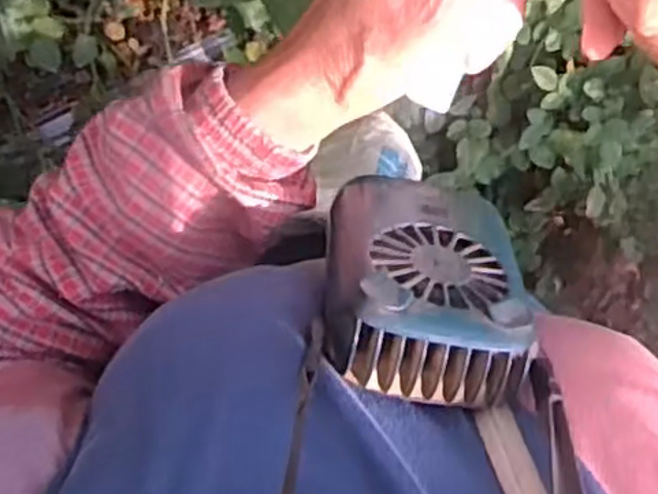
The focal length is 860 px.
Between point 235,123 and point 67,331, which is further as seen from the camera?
point 67,331

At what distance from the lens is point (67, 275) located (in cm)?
39.8

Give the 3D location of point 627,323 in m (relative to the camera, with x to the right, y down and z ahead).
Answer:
(0.536, 0.137, 1.495)

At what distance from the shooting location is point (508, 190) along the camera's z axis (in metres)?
1.255

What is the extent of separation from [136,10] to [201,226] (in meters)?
0.769

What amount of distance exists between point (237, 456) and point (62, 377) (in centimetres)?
14.3

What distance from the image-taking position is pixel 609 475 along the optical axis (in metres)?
0.302

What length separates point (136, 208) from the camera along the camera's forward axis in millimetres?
386

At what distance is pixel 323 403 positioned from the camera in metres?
0.302

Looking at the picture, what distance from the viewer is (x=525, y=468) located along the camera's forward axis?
0.308 m

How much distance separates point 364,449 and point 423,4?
16.9 centimetres

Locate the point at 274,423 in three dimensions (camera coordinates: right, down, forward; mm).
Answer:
(-18, 60, 293)

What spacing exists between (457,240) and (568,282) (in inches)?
48.99

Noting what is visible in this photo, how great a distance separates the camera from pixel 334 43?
35.3 centimetres

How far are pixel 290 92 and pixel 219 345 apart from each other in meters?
0.109

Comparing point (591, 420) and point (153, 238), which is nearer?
point (591, 420)

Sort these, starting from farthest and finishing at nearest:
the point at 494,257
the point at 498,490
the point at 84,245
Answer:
the point at 84,245 → the point at 494,257 → the point at 498,490

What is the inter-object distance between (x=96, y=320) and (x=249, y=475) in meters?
0.162

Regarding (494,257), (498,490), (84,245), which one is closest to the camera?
(498,490)

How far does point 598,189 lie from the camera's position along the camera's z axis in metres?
1.144

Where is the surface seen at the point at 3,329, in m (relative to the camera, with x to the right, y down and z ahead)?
(-0.146, 0.038, 0.407)

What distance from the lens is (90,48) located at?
1.020 metres

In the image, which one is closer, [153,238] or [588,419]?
[588,419]
